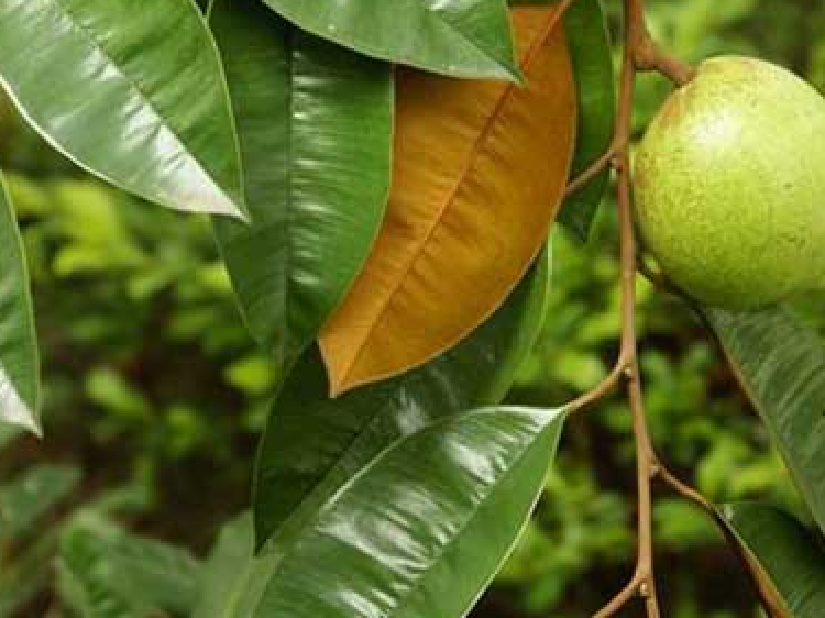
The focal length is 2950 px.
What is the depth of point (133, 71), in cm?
74.7
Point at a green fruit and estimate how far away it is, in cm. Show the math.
Location: (746, 185)
Edge pixels: (742, 58), (749, 306)
Apparent size = √((749 − 742)² + (306 − 58)²) = 248 px
Actual size ≈ 7.0 cm
Depth = focal length × actual size ÷ apparent size = 2950 × 7.0 ÷ 248 = 83.3 cm
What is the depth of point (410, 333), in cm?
79.9
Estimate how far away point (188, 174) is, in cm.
73.0
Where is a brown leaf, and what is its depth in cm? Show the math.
Location: (460, 205)
Edge pixels: (342, 390), (557, 12)
Apparent size = √((557 − 342)² + (390 − 12)²) = 435 px
Actual size ≈ 12.0 cm
Depth = focal length × actual size ÷ apparent size = 2950 × 12.0 ÷ 435 = 81.4 cm
